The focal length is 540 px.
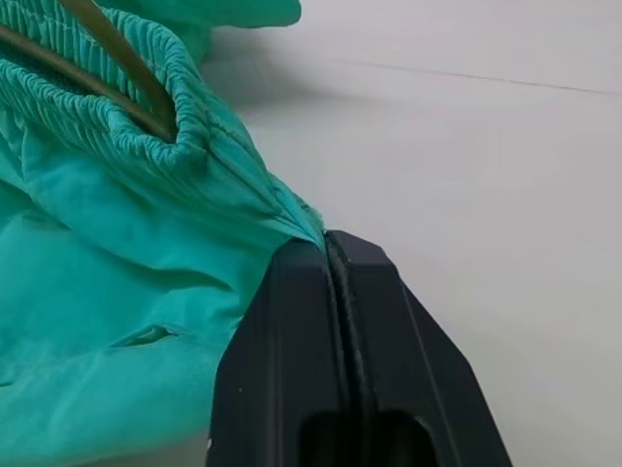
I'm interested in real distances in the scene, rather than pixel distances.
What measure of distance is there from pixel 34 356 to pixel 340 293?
0.093 metres

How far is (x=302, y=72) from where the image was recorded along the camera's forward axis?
29.0 centimetres

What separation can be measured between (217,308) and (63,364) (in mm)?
43

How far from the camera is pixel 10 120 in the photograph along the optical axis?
5.45 inches

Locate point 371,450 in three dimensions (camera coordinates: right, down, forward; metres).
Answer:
(0.007, 0.025, 0.064)

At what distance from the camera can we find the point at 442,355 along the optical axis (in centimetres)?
6.8

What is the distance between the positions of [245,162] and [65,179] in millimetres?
63

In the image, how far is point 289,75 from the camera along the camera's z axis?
0.288 metres

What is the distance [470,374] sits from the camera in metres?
0.067

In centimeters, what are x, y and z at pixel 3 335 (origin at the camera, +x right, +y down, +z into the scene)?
(-7.9, 2.7, 13.3)

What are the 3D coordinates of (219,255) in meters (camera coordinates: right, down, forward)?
(-0.020, 0.005, 0.114)

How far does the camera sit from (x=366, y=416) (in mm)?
63

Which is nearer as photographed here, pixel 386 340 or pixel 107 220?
pixel 386 340

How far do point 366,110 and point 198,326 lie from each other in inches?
7.06

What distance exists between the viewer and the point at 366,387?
6.4 centimetres

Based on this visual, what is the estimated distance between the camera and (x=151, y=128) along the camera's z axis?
0.101 m

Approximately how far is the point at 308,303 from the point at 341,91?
224 millimetres

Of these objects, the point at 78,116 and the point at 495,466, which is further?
the point at 78,116

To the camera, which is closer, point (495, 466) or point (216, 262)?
point (495, 466)

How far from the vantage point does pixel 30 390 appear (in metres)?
0.121
